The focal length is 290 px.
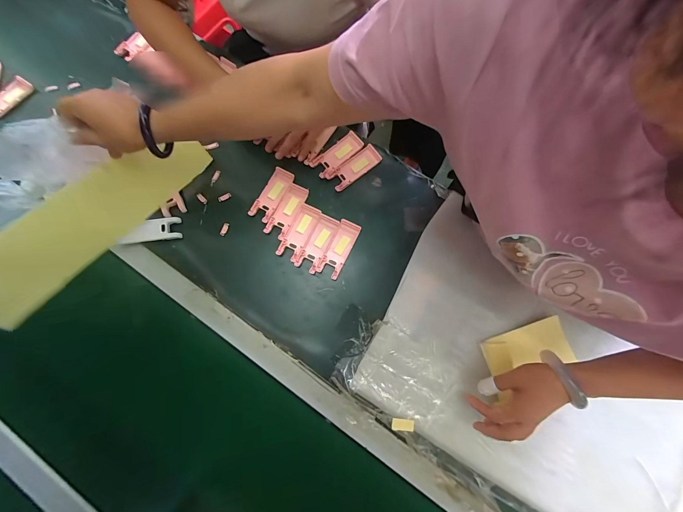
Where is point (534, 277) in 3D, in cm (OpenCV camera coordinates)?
(18.7, 2.1, 27.8)

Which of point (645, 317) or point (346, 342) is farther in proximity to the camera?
point (346, 342)

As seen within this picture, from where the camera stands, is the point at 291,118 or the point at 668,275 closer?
the point at 668,275

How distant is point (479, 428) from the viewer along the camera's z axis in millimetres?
427

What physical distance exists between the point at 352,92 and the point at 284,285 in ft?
1.085

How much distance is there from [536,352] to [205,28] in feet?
4.256

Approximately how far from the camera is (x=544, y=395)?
36.1cm

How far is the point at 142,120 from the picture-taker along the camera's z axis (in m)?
0.351

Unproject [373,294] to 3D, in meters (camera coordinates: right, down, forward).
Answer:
(0.055, 0.067, 0.502)

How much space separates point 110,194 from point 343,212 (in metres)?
0.387

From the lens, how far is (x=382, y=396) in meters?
0.446

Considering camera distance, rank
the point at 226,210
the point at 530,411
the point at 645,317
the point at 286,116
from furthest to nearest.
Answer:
1. the point at 226,210
2. the point at 530,411
3. the point at 286,116
4. the point at 645,317

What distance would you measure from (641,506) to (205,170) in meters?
0.878

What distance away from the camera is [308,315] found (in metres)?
0.493

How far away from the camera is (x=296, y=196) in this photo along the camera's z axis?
533 millimetres

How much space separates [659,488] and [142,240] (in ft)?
2.969

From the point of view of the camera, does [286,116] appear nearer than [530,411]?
Yes

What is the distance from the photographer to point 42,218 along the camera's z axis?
429 mm

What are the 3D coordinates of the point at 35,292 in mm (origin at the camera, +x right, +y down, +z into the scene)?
(-474, 57, 445)

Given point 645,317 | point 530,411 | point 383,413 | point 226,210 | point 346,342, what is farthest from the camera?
point 226,210

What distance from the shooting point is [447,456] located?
43.9cm

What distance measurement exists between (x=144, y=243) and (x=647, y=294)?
0.653 metres

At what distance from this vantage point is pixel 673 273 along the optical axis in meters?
0.201
